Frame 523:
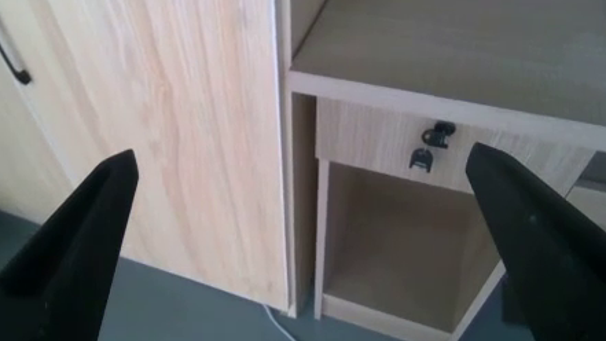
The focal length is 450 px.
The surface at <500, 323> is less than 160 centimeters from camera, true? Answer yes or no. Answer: yes
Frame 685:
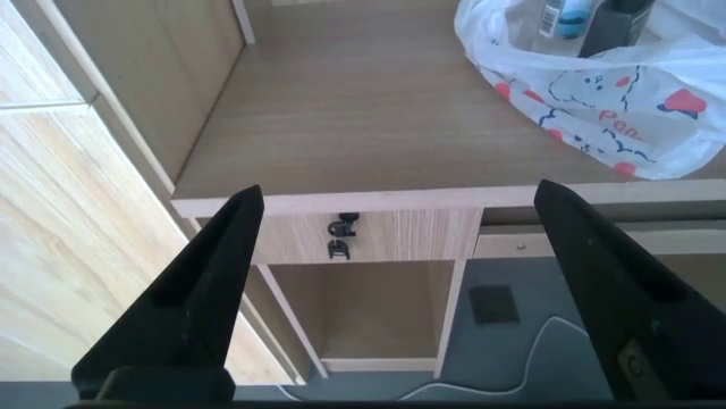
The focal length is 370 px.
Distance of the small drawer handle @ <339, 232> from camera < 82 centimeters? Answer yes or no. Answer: yes
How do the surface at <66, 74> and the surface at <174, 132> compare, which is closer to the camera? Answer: the surface at <66, 74>
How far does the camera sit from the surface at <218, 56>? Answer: 47.4 centimeters
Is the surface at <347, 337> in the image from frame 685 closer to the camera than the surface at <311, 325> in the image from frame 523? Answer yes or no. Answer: yes
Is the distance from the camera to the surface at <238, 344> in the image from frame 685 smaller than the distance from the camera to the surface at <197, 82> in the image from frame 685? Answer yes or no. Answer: no
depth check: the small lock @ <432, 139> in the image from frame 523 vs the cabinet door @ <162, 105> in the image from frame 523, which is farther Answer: the cabinet door
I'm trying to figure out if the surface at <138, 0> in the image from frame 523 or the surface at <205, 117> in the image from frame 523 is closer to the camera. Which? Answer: the surface at <138, 0> in the image from frame 523
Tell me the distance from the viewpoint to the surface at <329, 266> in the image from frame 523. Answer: 87.7 centimeters
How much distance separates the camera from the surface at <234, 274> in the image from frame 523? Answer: 87.6 centimeters
